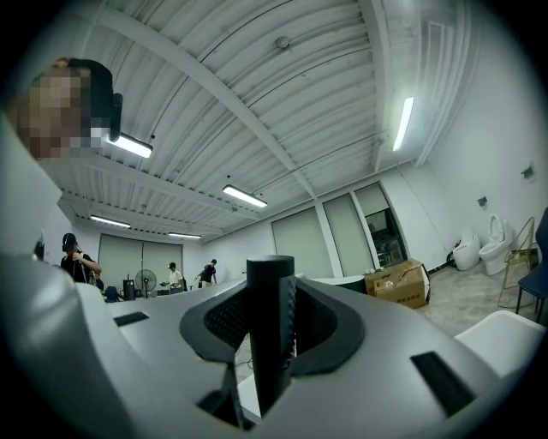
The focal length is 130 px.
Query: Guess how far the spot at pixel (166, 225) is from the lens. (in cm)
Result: about 362cm
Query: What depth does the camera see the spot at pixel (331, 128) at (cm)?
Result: about 170cm
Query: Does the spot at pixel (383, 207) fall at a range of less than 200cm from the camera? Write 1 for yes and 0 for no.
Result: 0
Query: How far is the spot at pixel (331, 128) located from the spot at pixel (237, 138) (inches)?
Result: about 57in
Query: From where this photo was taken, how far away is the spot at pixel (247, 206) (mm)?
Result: about 3692mm
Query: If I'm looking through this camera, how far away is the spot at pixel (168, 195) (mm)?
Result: about 2397mm
